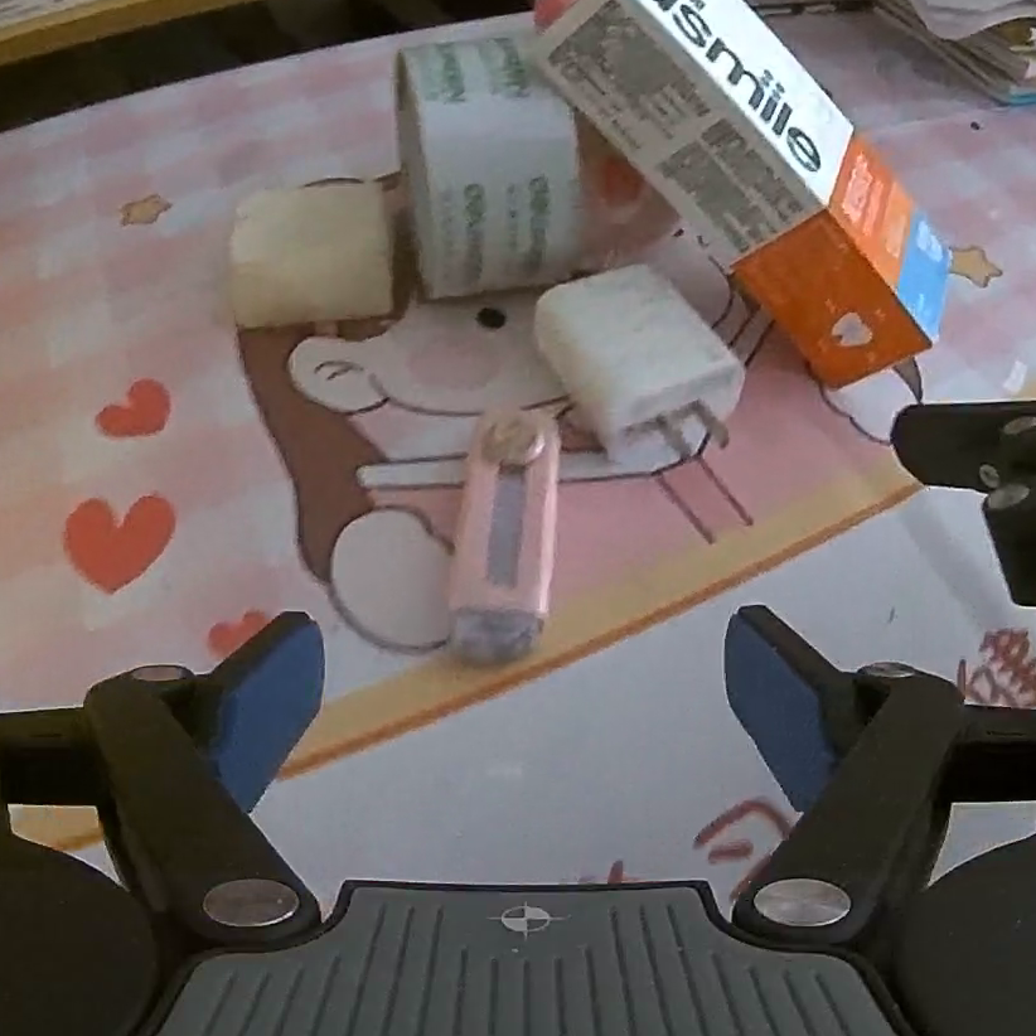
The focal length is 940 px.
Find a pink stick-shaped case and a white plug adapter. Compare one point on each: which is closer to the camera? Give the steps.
Pink stick-shaped case: pixel (506, 547), depth ≈ 23.1 cm
White plug adapter: pixel (638, 361), depth ≈ 26.2 cm
Compare the depths: 23.1 < 26.2
Answer: pink stick-shaped case
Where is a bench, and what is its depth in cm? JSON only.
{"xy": [656, 793], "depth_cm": 20.3}
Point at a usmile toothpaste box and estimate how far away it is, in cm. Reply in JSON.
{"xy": [745, 163], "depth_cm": 25.3}
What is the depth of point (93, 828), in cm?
18.6
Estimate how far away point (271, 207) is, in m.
0.30
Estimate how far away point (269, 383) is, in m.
0.29
